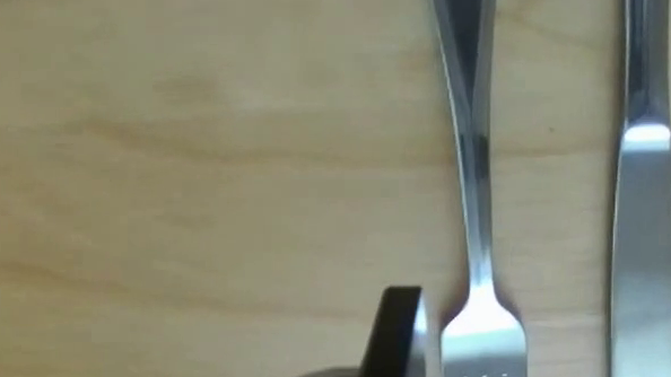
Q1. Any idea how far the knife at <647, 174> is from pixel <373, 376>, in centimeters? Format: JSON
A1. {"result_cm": 14.0}

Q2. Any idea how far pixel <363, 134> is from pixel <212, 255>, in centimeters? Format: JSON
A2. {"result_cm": 5.9}

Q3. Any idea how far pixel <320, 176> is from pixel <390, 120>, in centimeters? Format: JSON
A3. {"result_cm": 2.7}

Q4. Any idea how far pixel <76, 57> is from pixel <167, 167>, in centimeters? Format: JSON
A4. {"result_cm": 3.7}

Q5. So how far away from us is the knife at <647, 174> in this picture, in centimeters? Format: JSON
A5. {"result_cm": 23.1}

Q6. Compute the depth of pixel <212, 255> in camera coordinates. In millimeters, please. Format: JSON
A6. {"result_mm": 257}

